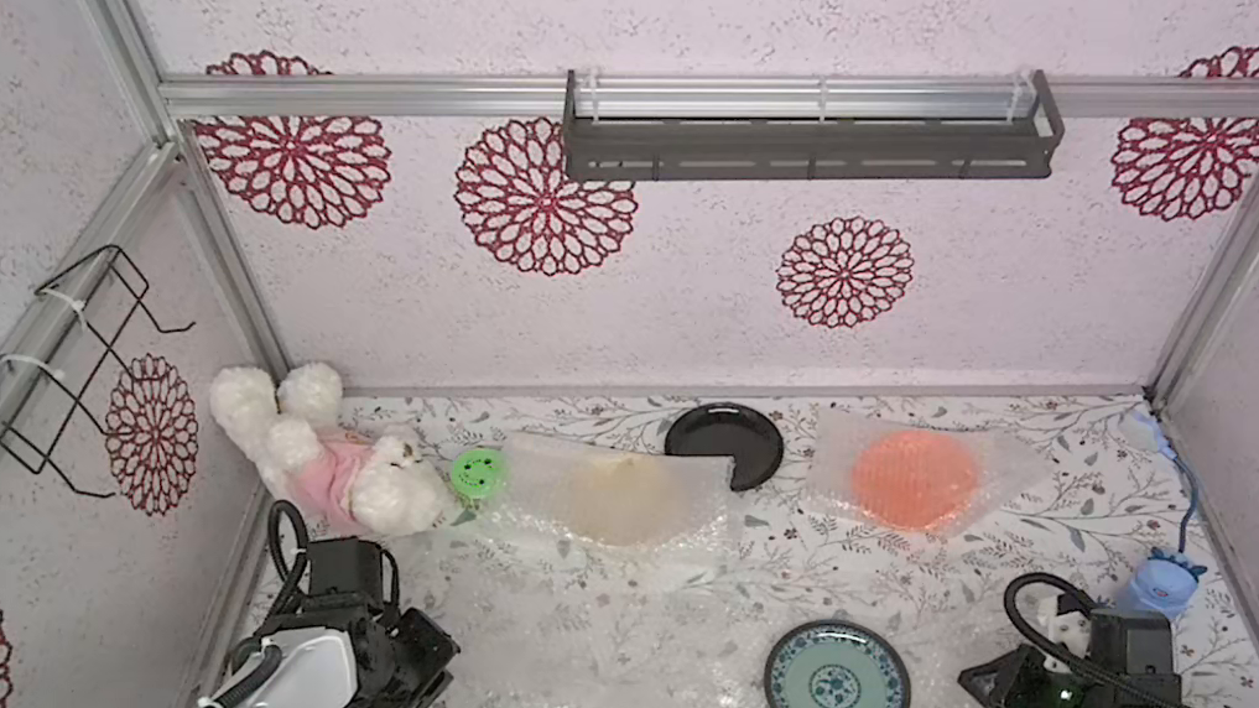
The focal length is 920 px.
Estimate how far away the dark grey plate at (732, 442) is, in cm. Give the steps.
Actual span ≈ 14.3 cm
Opposite edges: (682, 417), (782, 467)
Span in pixels = √((782 - 682)² + (467 - 417)²) = 112 px
Depth = focal length × actual span / span in pixels = 920 × 14.3 / 112 = 117.5 cm
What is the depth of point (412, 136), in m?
0.99
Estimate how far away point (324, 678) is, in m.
0.61
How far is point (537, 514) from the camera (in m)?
1.05
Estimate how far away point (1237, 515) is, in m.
1.14
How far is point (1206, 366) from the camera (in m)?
1.20
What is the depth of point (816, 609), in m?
1.03
